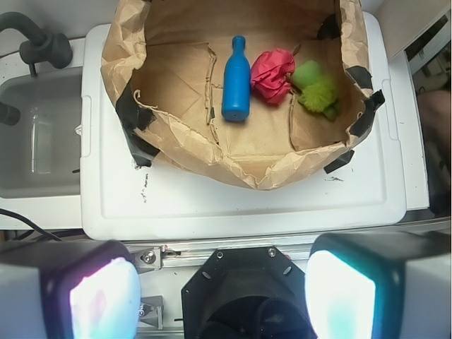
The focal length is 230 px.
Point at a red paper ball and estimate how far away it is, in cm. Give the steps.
Location: (273, 75)
Edges: (250, 71), (287, 79)
Span in pixels = √((287 - 250)² + (79 - 71)²) = 38 px
Actual span ≈ 4.5 cm
Distance from the camera = focal length × actual span / span in pixels = 230 × 4.5 / 38 = 27.2 cm
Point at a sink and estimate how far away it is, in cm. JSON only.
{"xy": [39, 142], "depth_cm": 33.9}
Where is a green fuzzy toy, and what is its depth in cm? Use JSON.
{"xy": [316, 90], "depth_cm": 26.8}
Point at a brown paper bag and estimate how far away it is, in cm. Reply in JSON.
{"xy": [176, 152], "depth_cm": 18.1}
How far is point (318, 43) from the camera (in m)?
0.30
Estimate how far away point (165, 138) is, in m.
0.18
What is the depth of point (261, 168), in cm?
27.6
